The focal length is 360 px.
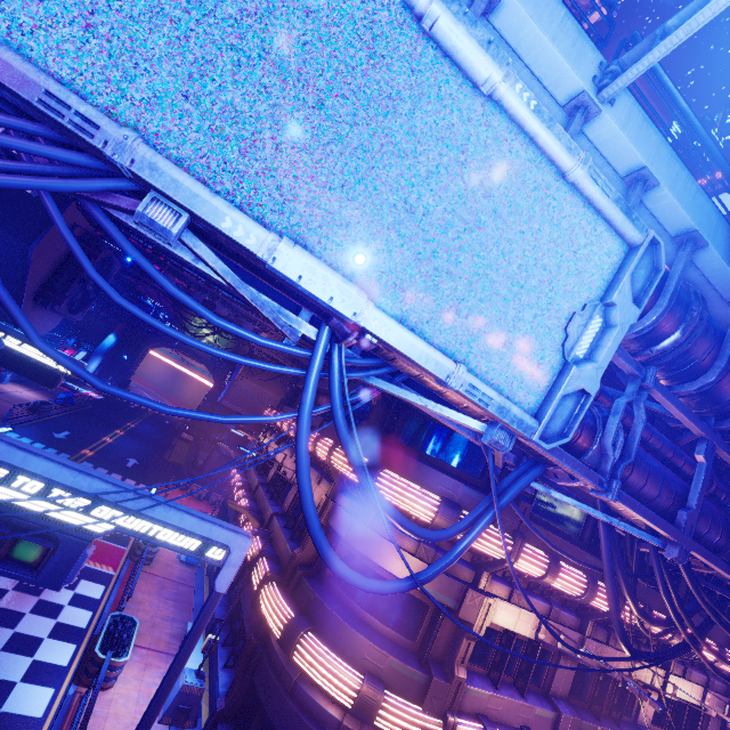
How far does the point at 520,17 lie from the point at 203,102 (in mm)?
4246

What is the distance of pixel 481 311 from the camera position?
13.7ft

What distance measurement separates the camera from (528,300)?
436 cm

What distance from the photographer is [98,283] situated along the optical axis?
15.2ft

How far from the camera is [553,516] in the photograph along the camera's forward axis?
40.4 feet

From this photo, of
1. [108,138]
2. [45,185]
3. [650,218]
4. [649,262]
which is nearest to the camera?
[108,138]

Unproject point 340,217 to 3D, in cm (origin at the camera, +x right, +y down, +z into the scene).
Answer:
(-24, -144, 355)

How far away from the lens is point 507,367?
4379 mm

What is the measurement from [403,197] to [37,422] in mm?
37981

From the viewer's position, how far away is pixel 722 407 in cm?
726

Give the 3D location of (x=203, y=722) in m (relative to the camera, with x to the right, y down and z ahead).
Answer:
(-5.04, 11.17, 11.40)

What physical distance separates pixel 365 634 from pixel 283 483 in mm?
11148

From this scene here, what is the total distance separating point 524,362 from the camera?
14.6 ft

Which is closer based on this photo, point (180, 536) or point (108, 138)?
point (108, 138)

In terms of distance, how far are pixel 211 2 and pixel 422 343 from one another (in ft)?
11.3

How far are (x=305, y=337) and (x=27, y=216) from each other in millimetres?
17166

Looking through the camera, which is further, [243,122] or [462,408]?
[462,408]

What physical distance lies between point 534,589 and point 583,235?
11.1m

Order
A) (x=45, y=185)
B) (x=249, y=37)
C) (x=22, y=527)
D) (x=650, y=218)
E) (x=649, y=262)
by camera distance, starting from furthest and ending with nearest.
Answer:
(x=650, y=218)
(x=22, y=527)
(x=649, y=262)
(x=45, y=185)
(x=249, y=37)

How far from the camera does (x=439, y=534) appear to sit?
617 cm

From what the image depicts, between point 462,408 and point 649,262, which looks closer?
point 649,262

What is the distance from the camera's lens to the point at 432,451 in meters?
11.5

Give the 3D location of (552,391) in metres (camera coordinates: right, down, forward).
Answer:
(2.34, 0.33, 4.56)
